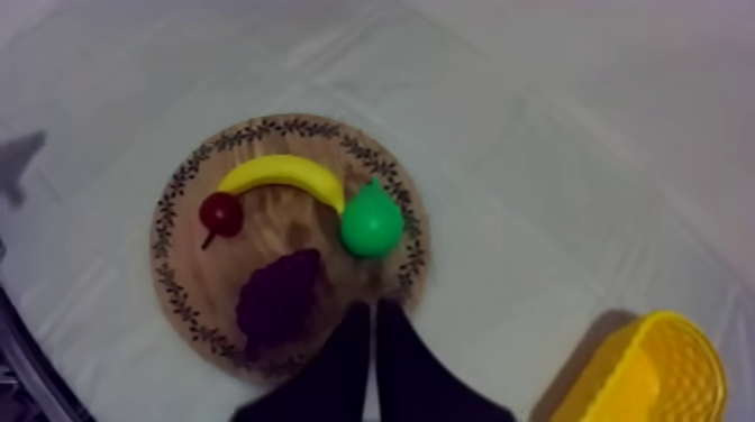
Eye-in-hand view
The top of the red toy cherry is 44 millimetres above the table.
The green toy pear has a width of 65 millimetres.
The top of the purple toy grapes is 57 millimetres above the table.
